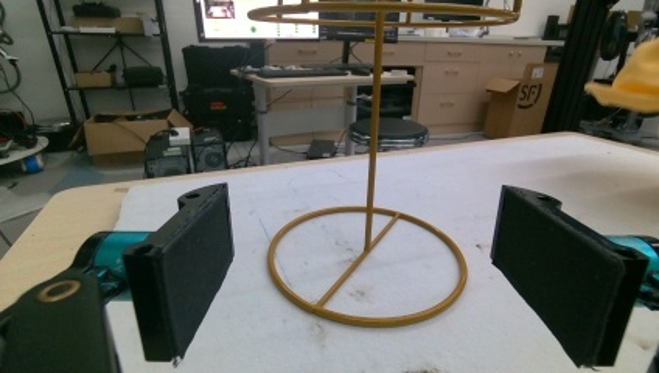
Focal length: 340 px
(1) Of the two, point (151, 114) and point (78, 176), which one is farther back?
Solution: Point (151, 114).
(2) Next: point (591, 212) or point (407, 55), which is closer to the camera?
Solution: Point (591, 212).
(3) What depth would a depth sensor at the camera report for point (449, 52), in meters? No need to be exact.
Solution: 2.9 m.
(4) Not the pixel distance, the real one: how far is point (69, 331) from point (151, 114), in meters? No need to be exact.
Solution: 2.8 m.
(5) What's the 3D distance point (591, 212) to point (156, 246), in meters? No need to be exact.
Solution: 0.4 m.
